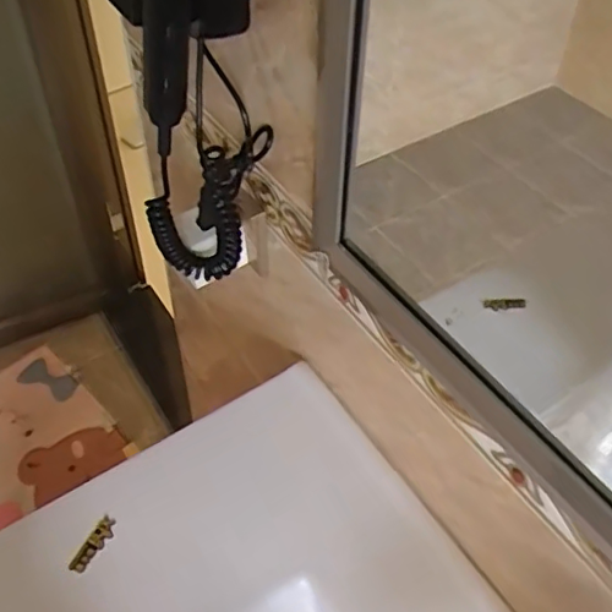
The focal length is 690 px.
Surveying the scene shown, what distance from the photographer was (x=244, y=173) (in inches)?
24.37

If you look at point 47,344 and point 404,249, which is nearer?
point 47,344

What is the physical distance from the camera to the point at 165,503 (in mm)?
636

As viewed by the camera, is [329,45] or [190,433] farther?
[190,433]

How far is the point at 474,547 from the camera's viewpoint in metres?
0.583

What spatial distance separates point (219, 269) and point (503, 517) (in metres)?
0.323

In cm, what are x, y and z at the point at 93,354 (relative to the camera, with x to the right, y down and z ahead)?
(-52.3, 11.6, 170.8)

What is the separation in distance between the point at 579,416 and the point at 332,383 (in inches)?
9.93

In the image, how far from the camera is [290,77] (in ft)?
1.633

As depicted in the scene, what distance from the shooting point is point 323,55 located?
0.441m

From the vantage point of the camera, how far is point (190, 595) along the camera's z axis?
590 millimetres

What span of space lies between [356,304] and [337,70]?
0.215 m

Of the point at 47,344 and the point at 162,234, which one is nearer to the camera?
the point at 162,234

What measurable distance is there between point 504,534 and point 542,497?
8.1 cm

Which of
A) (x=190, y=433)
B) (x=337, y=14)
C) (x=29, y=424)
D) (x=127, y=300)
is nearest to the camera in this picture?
(x=337, y=14)

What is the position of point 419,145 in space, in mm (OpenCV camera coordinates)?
(426, -607, 2543)

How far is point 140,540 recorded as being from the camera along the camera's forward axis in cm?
61.4

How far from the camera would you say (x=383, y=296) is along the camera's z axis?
1.823ft

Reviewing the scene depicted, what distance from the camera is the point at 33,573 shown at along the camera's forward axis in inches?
23.00

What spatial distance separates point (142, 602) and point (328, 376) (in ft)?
0.874

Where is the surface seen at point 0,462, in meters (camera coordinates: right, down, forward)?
(-0.681, 0.344, 1.568)

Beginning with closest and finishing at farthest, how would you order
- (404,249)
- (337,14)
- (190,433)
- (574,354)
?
(337,14)
(190,433)
(574,354)
(404,249)

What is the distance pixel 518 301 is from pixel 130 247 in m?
1.282
